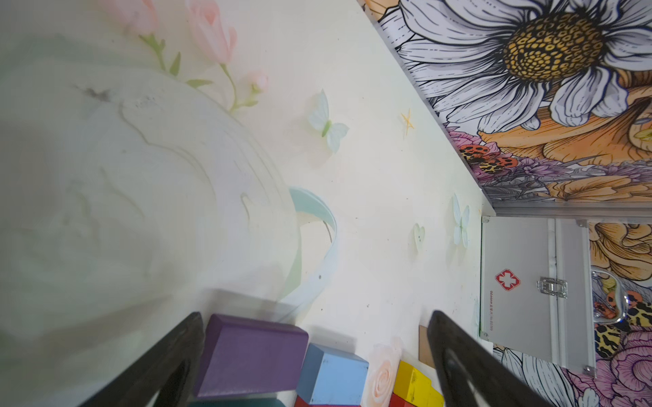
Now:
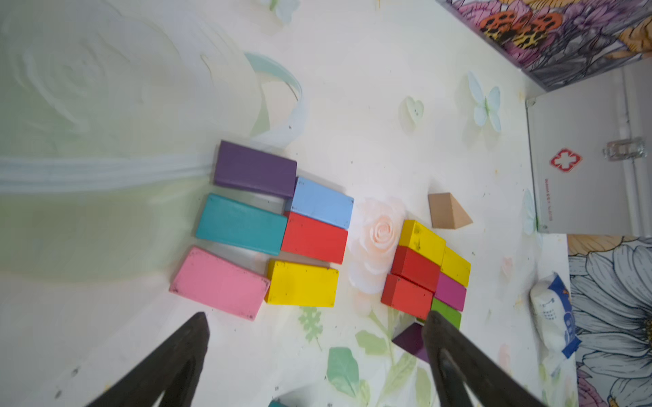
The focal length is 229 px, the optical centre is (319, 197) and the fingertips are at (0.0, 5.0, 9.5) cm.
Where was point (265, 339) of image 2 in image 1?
out of view
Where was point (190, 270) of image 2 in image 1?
out of view
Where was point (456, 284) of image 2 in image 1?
out of view
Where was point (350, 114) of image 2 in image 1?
[373, 249]
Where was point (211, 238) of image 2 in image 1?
out of view
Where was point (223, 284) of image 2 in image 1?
out of view
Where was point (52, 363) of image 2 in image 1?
out of view
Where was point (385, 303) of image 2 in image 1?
out of view
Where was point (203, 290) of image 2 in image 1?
out of view
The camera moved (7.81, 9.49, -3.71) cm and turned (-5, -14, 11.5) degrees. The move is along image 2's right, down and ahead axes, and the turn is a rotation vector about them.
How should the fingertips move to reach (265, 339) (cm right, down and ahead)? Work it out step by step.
Match in image 1: out of view, so can't triangulate
Depth ≈ 18.1 cm
Right of the camera ≈ -4.2 cm
Down from the camera ≈ 10.6 cm
From the fingertips = (right, down, depth) − fingertips = (-4.2, 10.6, 18.1) − (0.0, 5.0, 9.5) = (-4.2, 5.6, 8.6) cm
Between the fingers? no
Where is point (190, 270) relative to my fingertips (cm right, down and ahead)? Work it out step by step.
Match in image 1: out of view, so can't triangulate
Depth ≈ 14.9 cm
Right of the camera ≈ -8.4 cm
Down from the camera ≈ 4.5 cm
From the fingertips = (right, down, depth) − fingertips = (-8.4, 4.5, 14.9) − (0.0, 5.0, 9.5) = (-8.4, -0.5, 5.4) cm
Between the fingers? no
